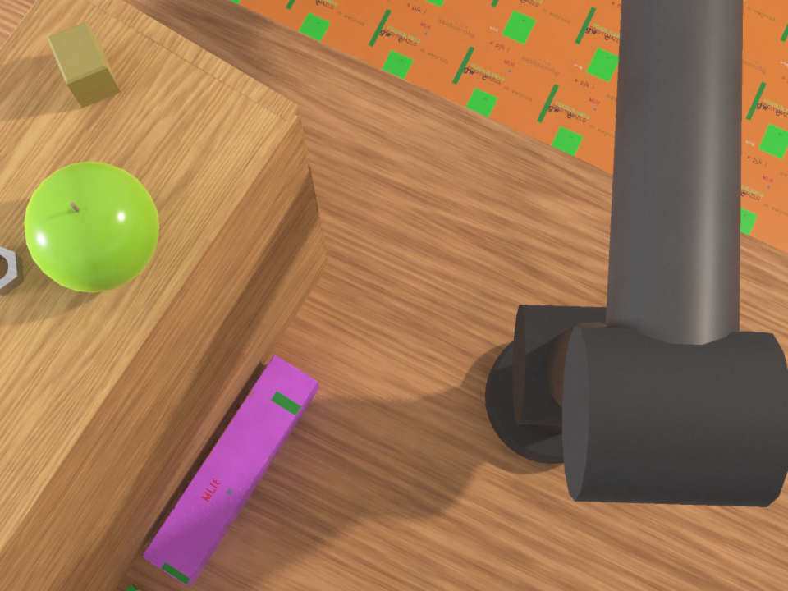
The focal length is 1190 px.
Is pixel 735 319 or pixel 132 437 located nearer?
pixel 735 319

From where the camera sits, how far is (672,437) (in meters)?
0.574

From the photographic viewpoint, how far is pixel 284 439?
41.76 inches

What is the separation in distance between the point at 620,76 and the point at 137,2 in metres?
0.642

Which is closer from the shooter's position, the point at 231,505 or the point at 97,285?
the point at 97,285

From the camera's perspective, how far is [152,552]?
1013mm

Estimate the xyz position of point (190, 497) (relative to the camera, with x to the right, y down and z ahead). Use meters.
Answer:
(-0.175, 0.174, 1.023)

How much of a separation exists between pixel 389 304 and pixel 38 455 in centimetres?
47.0

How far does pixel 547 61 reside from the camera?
207.2 centimetres

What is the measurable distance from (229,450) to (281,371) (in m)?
0.082

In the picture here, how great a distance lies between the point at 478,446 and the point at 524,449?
5.0cm

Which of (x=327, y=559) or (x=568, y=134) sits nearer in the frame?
(x=327, y=559)

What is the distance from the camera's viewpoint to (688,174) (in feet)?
2.046

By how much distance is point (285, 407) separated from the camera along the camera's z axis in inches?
40.95

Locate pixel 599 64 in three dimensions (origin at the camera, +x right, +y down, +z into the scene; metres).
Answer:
(0.359, -0.403, 2.072)

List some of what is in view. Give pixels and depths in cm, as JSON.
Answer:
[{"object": "block", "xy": [84, 64], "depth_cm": 69.5}]

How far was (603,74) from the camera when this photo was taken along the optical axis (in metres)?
2.068

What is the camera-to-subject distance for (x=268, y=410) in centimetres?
104.0
